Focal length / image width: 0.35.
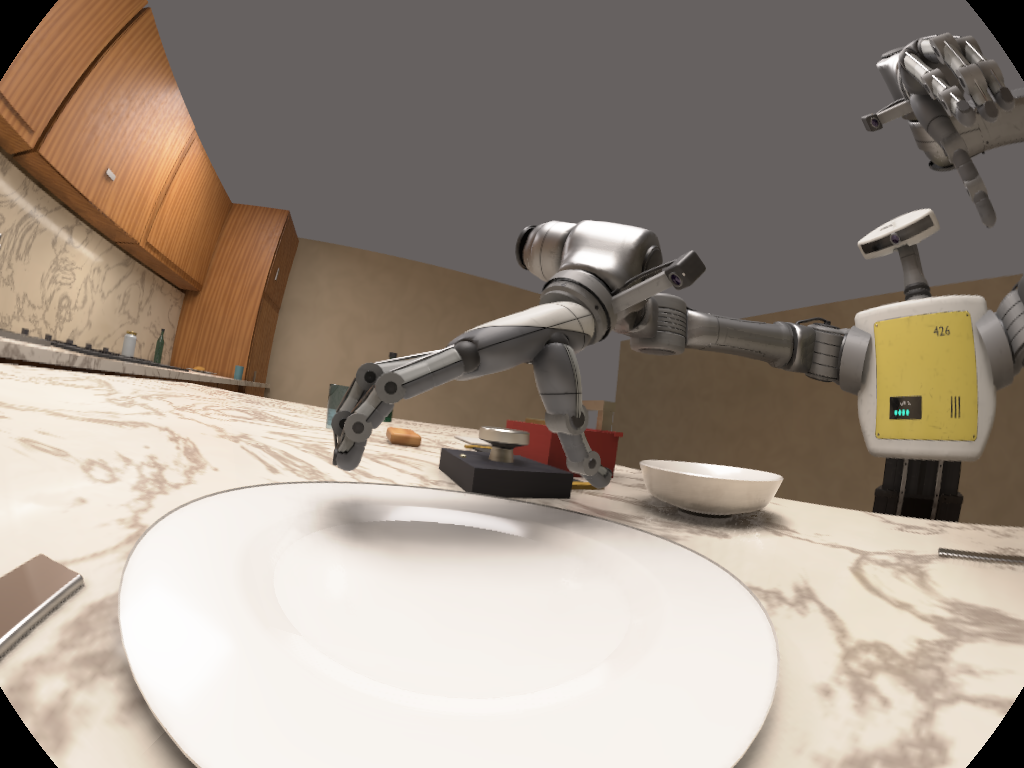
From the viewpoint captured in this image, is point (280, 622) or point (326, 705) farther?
point (280, 622)

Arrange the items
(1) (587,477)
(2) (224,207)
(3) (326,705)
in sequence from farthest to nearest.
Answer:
1. (2) (224,207)
2. (1) (587,477)
3. (3) (326,705)

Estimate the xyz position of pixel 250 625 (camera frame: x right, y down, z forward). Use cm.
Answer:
(-7.4, 6.8, 6.6)

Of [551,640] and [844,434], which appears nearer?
[551,640]

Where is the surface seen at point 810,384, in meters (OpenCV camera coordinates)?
(3.892, 0.007, 3.542)

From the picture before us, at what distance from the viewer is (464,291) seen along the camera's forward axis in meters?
4.476

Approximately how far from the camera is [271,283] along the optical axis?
114.85 inches

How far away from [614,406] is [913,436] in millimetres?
586

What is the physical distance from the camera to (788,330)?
20.72 inches

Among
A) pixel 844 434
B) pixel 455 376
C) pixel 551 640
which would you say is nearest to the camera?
pixel 551 640

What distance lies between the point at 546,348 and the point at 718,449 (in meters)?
5.642

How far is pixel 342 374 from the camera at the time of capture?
150.88 inches

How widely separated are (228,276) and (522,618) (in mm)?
3852

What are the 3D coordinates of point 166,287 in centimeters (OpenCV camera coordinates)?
(-302.3, -84.4, 201.3)

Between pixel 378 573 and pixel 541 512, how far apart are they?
0.149 m

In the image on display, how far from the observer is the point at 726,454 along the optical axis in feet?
15.251

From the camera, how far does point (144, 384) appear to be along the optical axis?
677mm

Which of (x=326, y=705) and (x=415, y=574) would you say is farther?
(x=415, y=574)

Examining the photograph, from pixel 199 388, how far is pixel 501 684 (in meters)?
1.604

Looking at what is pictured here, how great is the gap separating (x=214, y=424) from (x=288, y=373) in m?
3.775

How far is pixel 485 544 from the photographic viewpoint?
0.204 meters

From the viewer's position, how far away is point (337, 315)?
381.8cm

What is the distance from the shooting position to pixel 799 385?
369.7 cm
